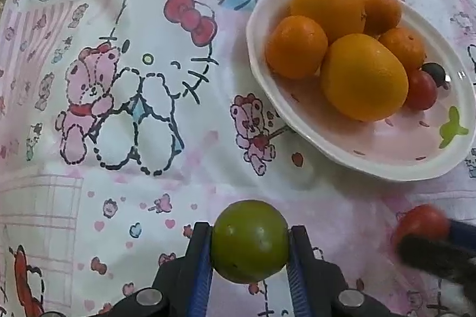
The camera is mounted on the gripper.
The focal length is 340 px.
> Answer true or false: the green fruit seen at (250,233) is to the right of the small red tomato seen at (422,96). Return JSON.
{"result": "false"}
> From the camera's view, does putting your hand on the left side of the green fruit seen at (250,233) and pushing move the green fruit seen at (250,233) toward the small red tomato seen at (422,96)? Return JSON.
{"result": "yes"}
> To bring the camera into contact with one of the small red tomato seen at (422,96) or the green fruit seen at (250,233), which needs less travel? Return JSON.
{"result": "the green fruit"}
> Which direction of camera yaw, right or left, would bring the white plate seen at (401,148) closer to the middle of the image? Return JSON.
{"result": "right"}
